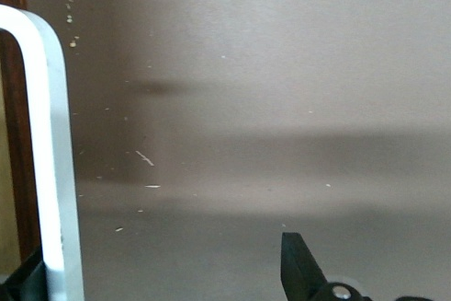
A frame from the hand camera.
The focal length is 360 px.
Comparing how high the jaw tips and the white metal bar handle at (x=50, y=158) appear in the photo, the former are lower.
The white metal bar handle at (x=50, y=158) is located 3 inches from the end effector's fingertips.
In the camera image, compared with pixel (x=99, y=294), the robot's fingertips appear higher.
